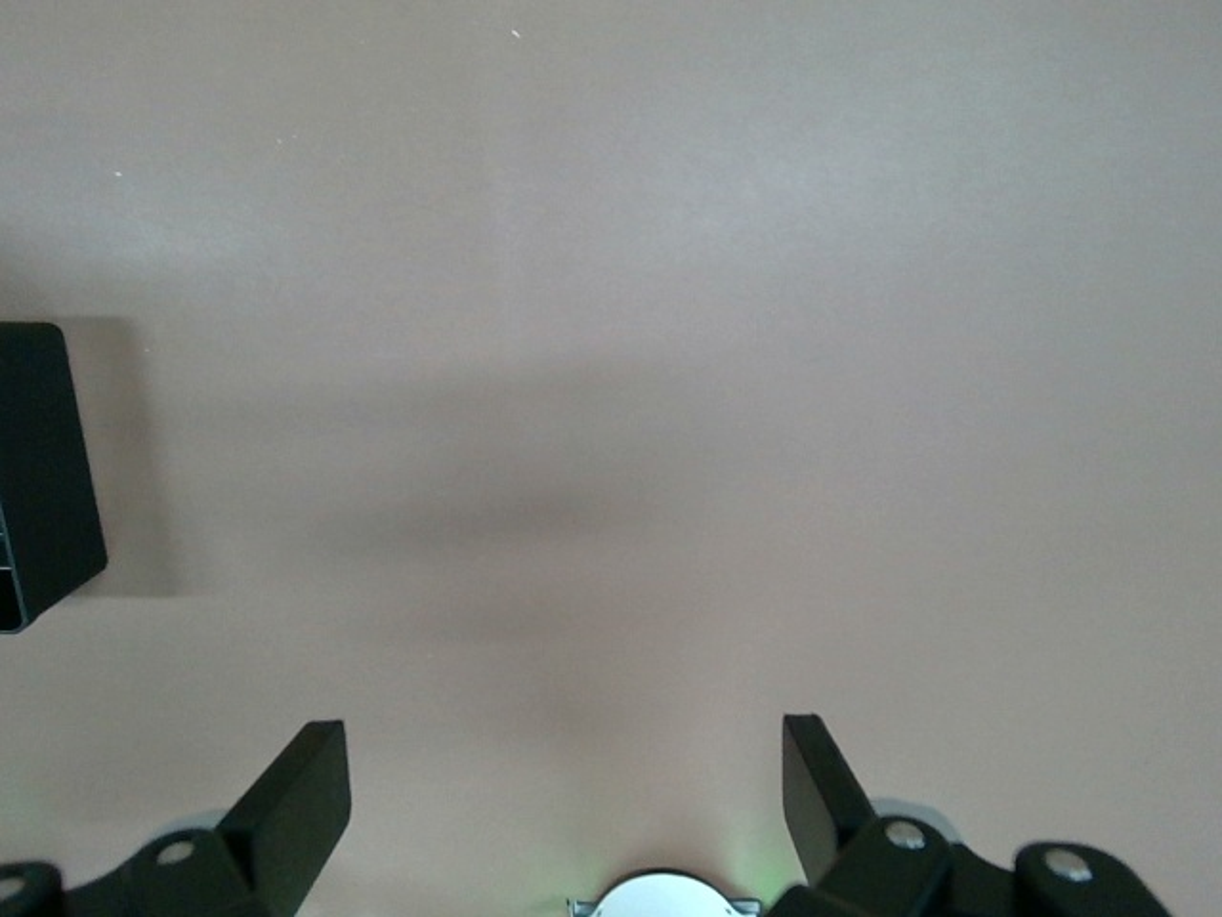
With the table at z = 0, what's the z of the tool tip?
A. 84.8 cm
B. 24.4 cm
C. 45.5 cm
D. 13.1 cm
C
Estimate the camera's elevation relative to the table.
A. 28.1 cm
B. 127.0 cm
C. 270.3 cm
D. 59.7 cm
D
